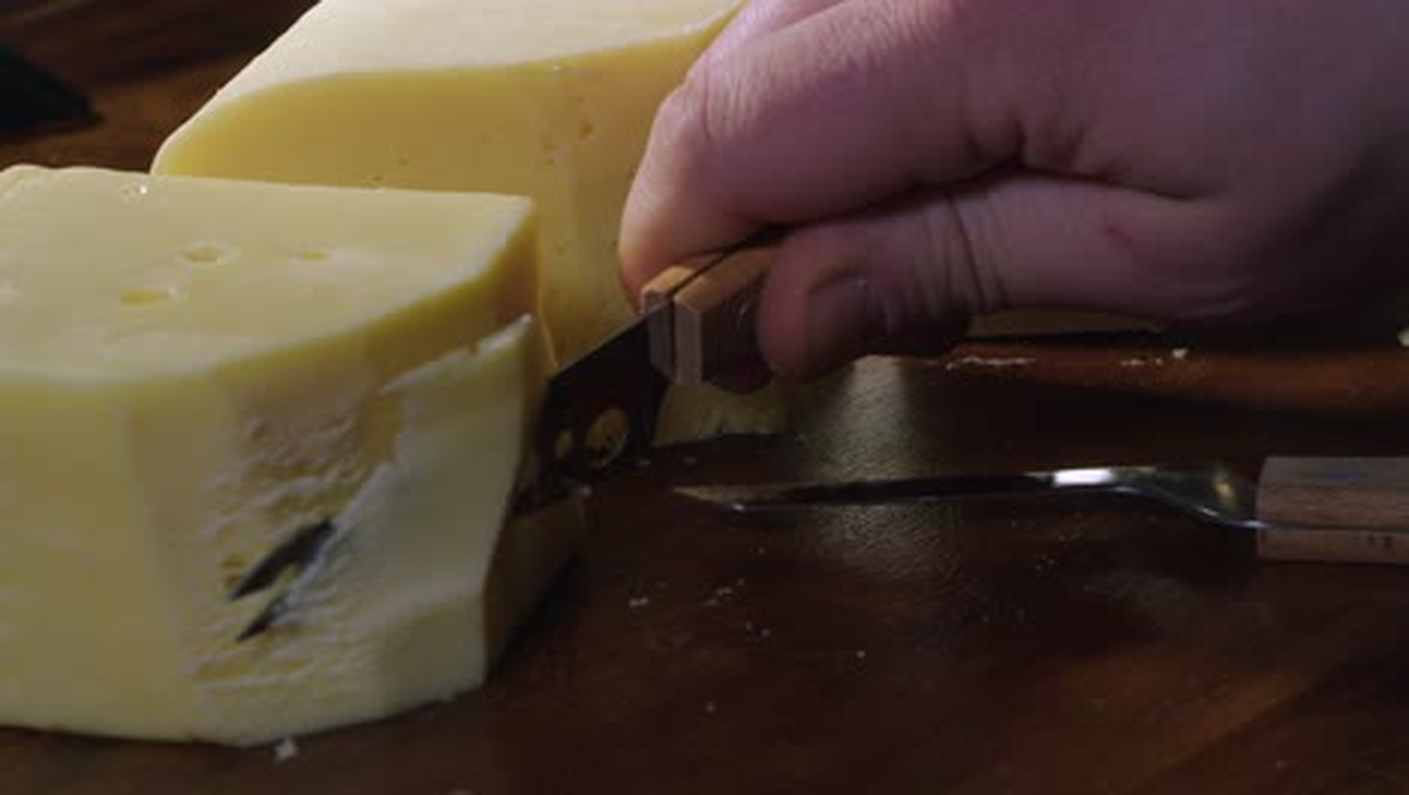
Input: distance from camera to the knife at (636, 392)? Answer in a sentence.
Output: It's roughly 57.3 cm from the lens.
Input: Quick one: depth of the surface at (1214, 615)? Tell me briefly.
Output: Somewhere near 55.6 cm.
Input: distance from camera to the surface at (1190, 682)? Answer in a sentence.
Output: The camera is 53.9 cm from the surface at (1190, 682).
Input: Guess how far the surface at (660, 236) is from the lens. Tell me briefly.
Output: Looks like 59.2 cm.
Input: Need depth of the surface at (958, 34) from the camera. Tell me briefly.
Output: Close to 56.2 cm.
Input: need distance the knife at (636, 392) to the surface at (1214, 615)
Answer in a sentence.
Output: They're about 10.1 cm apart.
